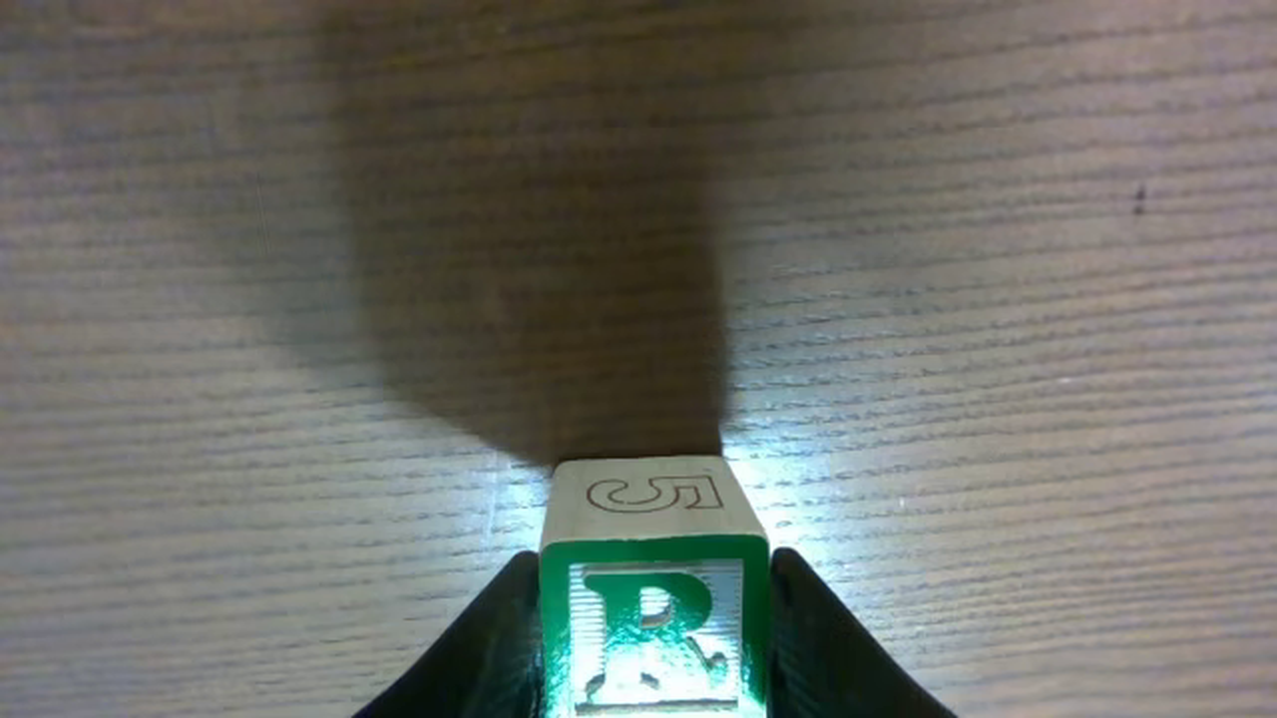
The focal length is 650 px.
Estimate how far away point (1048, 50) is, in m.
0.095
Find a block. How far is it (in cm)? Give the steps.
Location: (653, 539)
Edges: (541, 587), (767, 587)
Size in pixels = 767 - 541 = 226 px
True size ≈ 2.9 cm
Distance from the camera = focal length × true size / size in pixels = 650 × 2.9 / 226 = 8.3 cm
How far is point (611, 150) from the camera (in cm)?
9.5
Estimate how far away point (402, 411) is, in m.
0.107
